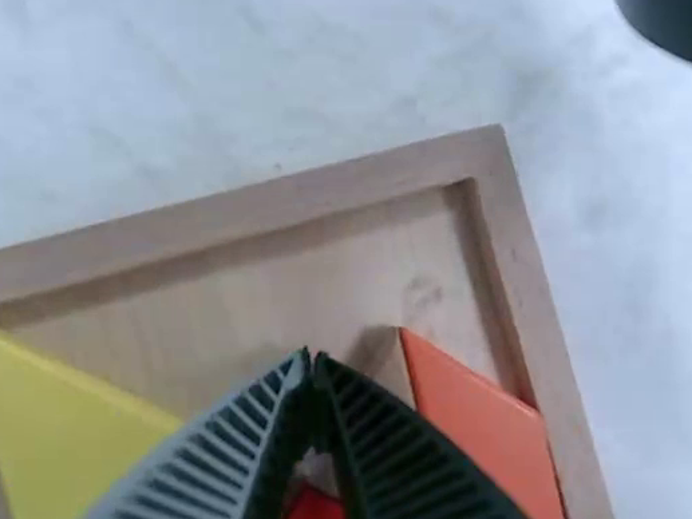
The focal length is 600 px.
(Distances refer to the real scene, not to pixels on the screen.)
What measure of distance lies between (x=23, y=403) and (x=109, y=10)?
0.079 meters

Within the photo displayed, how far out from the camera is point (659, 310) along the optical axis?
138mm

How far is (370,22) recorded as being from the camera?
132mm

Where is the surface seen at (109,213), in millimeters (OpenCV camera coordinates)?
(-48, -9, 122)

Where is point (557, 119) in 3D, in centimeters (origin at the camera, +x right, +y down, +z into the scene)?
(4.8, -3.1, 13.7)

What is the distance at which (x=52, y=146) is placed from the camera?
121mm

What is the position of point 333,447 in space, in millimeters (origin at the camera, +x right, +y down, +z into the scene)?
(-2, 33, 105)

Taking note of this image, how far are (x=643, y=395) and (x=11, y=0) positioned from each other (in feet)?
0.517

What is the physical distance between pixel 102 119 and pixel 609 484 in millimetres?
134

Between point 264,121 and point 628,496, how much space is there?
0.376 ft

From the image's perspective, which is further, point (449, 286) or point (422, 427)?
point (449, 286)

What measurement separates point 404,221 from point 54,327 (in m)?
0.073

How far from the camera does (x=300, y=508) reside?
11.7cm

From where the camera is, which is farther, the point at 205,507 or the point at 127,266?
the point at 127,266

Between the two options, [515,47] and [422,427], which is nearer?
[422,427]

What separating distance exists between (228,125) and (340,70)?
27 mm

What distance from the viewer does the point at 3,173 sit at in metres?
0.119

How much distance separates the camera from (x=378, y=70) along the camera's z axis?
0.431 feet

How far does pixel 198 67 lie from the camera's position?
0.126 metres

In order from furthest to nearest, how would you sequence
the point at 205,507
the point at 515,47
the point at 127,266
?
the point at 515,47 → the point at 127,266 → the point at 205,507

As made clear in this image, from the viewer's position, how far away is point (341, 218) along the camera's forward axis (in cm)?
12.5

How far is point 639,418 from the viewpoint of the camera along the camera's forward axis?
0.136 metres

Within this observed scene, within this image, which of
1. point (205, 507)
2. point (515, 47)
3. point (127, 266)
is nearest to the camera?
point (205, 507)
